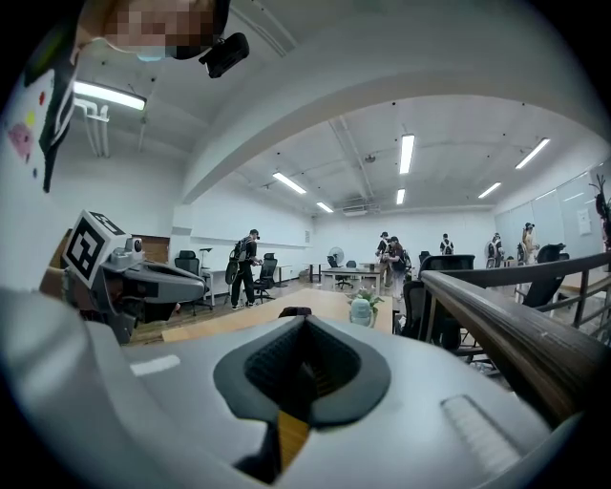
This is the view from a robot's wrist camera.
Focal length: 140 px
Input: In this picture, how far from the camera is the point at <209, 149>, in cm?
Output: Estimated at 171.9 centimetres.
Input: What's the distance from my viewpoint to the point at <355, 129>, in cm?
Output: It's roughly 245.1 centimetres from the lens.
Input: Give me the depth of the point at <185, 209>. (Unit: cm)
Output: 242.9 centimetres from the camera.
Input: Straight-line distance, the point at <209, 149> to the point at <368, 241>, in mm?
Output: ~5875 millimetres
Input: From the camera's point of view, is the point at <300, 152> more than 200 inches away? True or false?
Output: False
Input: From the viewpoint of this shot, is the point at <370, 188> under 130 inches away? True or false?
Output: False
